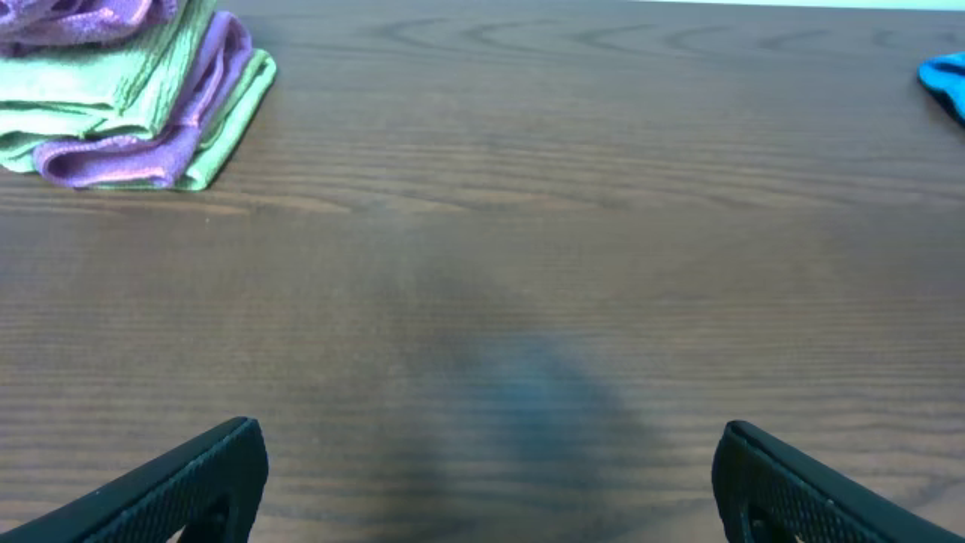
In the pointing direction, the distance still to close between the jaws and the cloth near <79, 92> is 19.4 centimeters.
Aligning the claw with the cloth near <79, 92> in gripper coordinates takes 21.0 centimeters to the left and 4.5 centimeters up.
